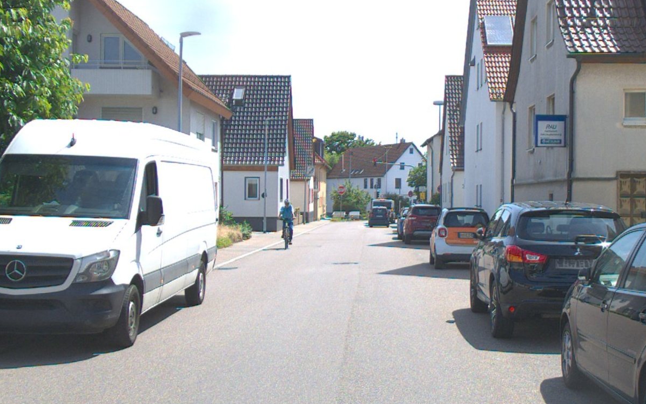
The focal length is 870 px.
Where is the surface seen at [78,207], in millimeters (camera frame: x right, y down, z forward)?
(-2783, 63, 10058)

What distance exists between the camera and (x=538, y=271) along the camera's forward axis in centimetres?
994

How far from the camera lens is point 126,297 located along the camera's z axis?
31.4ft

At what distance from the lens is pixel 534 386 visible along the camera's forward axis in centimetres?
753

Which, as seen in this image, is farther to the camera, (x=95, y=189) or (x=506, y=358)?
(x=95, y=189)

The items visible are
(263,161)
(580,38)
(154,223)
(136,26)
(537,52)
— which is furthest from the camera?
(263,161)

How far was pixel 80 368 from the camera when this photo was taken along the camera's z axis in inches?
345

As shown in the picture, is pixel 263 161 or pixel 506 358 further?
pixel 263 161

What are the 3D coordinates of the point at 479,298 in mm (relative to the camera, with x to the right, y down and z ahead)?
(2325, 1357, 12818)

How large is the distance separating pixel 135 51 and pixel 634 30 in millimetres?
19706

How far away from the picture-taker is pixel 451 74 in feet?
184

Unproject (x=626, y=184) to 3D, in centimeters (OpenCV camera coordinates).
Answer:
(820, -44, 2324)

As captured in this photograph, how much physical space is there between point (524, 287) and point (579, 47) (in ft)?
41.7

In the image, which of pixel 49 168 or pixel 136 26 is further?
pixel 136 26

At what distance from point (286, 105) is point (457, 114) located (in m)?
11.0

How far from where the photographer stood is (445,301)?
14391 millimetres

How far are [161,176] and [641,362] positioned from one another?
23.9ft

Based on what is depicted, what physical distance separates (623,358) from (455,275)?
1417 cm

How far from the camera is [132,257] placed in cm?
987

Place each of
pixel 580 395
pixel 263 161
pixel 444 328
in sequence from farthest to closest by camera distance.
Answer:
pixel 263 161 > pixel 444 328 > pixel 580 395

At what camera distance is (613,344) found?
6.18 meters

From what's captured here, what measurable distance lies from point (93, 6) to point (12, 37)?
2313cm

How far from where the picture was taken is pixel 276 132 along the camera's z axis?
2161 inches
